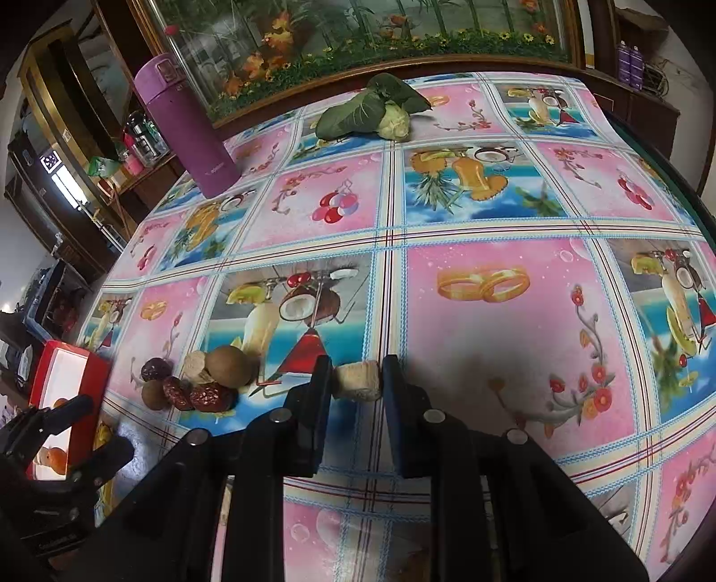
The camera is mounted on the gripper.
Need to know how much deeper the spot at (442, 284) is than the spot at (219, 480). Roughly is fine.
About 3 in.
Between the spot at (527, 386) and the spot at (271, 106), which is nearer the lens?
The spot at (527, 386).
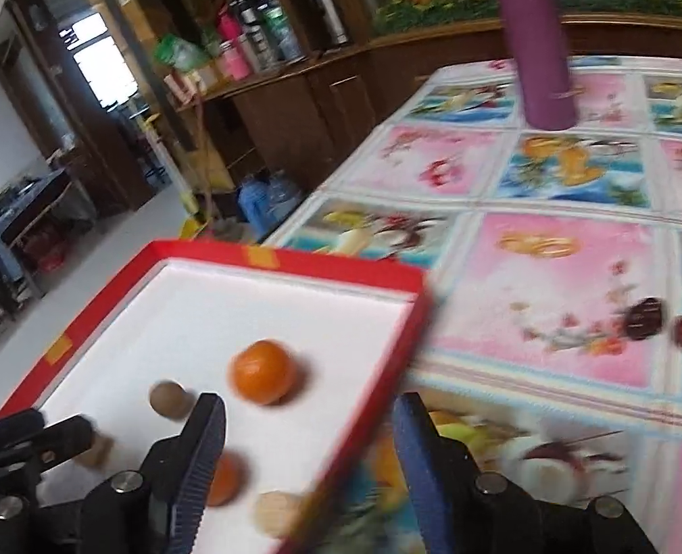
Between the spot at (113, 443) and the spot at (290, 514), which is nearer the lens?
The spot at (290, 514).
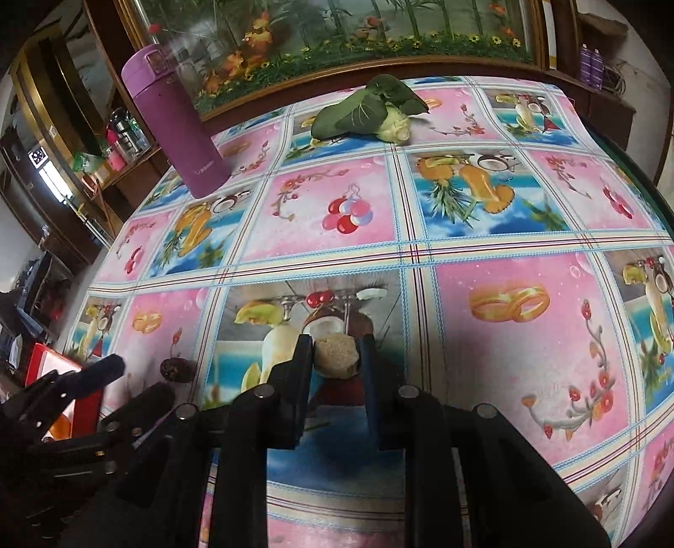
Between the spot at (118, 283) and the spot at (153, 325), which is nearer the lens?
The spot at (153, 325).
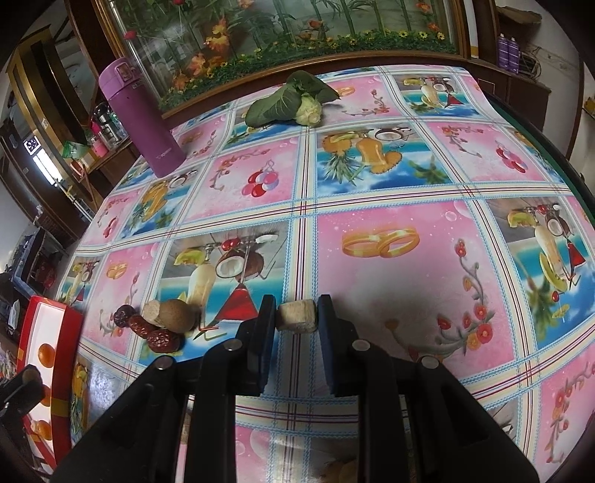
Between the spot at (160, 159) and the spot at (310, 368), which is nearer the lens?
The spot at (310, 368).
